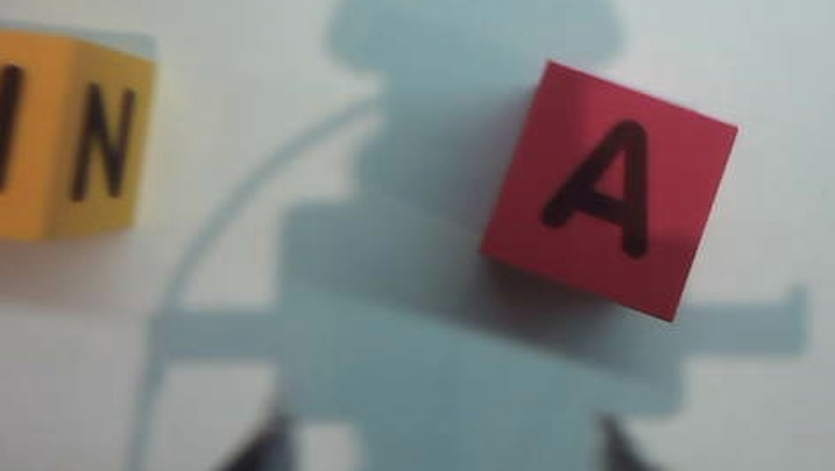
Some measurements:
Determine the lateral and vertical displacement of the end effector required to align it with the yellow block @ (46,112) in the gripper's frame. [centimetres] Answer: Move the gripper 10.9 centimetres to the left and 2.0 centimetres down.
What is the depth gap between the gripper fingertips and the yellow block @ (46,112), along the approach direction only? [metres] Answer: The yellow block @ (46,112): 0.105 metres.
